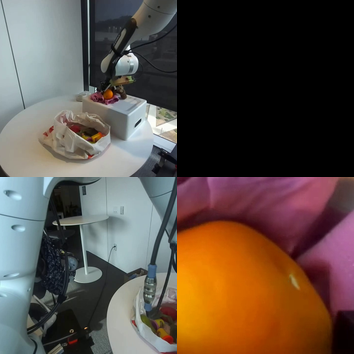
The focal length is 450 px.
(1) Between the spot at pixel column 312, row 199 and the spot at pixel column 227, row 270, which is nearer the lens?
Solution: spot at pixel column 227, row 270
(2) Of the spot at pixel column 337, row 263 and the orange at column 228, row 315, which one is farther from the camera?
Solution: spot at pixel column 337, row 263
(3) Between the orange at column 228, row 315 and the spot at pixel column 332, row 221, what's the distance? Report lengths in millimetres. Leave out the unit.
Solution: 74
